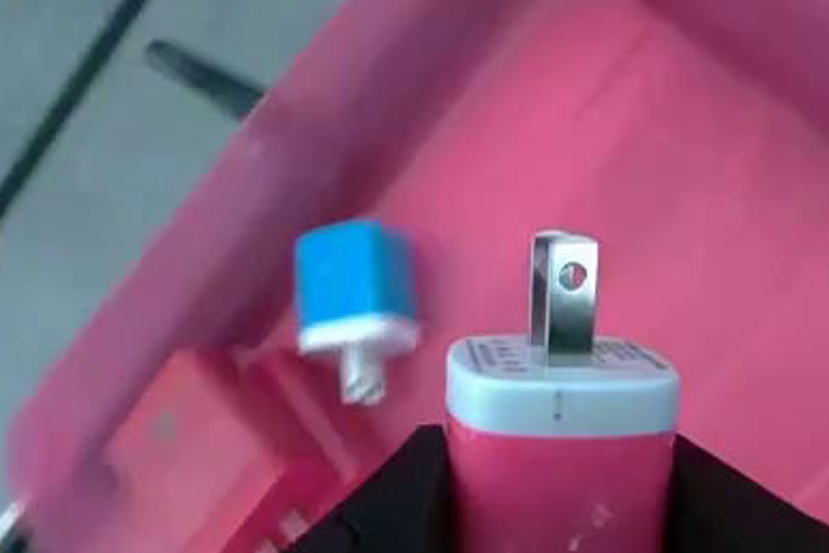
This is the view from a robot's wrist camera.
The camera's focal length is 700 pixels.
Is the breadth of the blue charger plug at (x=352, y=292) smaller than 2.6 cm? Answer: No.
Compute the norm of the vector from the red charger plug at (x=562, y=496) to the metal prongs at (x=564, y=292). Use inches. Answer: 1.0 in.
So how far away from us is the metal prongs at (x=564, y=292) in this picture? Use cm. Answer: 8.9 cm.
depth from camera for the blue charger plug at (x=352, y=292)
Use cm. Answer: 22.0 cm.
